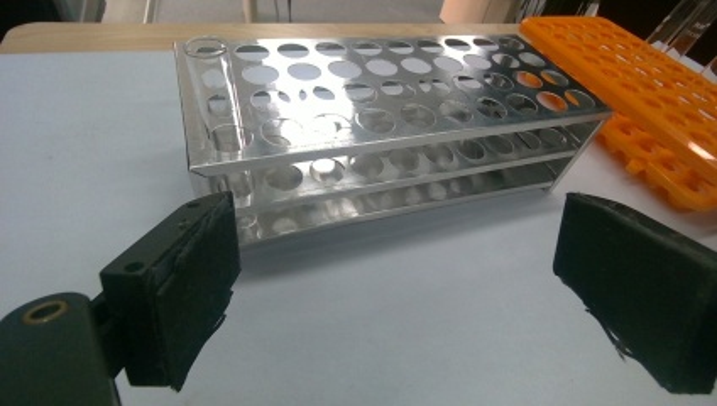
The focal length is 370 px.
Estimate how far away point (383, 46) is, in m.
0.235
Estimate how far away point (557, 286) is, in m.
0.223
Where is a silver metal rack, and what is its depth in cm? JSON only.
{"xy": [337, 124], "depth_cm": 17.6}
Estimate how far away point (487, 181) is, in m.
0.250
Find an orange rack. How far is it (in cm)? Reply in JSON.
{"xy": [660, 131], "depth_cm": 27.6}
